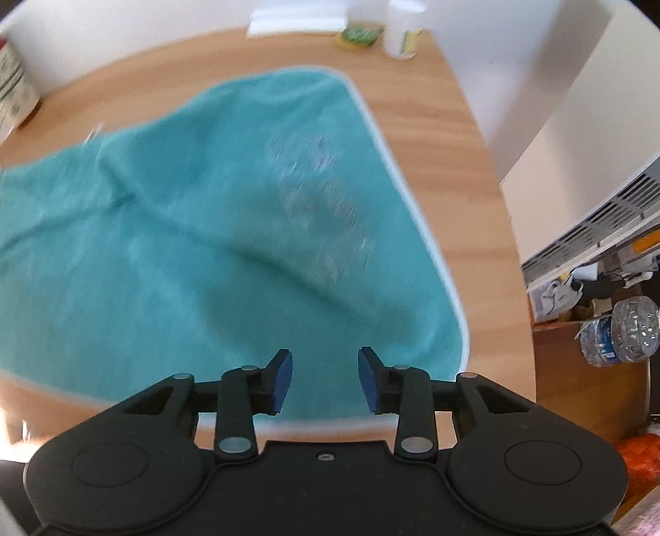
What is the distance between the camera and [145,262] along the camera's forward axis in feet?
0.593

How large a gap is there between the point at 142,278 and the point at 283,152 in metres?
0.132

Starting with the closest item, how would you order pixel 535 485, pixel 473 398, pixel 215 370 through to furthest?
pixel 535 485 → pixel 473 398 → pixel 215 370

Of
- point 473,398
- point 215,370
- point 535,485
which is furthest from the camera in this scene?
point 215,370

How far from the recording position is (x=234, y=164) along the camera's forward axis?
195mm

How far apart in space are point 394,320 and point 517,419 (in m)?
0.114

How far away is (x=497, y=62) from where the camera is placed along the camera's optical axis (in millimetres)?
328

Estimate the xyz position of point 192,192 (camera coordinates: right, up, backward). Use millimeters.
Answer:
(-88, 67, -191)

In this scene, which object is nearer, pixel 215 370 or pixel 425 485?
pixel 425 485

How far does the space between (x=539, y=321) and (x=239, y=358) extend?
964mm

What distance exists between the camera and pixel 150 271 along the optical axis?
0.179 metres

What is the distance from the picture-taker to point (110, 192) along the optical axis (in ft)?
0.617

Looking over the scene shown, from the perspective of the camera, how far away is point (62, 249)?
18.3cm

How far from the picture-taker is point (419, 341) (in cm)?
16.6

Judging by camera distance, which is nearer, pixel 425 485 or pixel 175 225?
pixel 425 485

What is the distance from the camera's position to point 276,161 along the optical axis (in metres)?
0.195

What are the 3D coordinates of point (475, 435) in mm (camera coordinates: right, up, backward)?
(36, -34, -55)

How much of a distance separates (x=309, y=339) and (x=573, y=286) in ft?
3.177

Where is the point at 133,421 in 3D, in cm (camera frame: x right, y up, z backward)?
(-4.5, -3.3, -5.8)

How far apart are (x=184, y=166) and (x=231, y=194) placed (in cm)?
4.9

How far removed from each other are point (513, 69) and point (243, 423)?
61.1 cm

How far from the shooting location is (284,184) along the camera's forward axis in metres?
0.191

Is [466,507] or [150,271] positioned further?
[150,271]
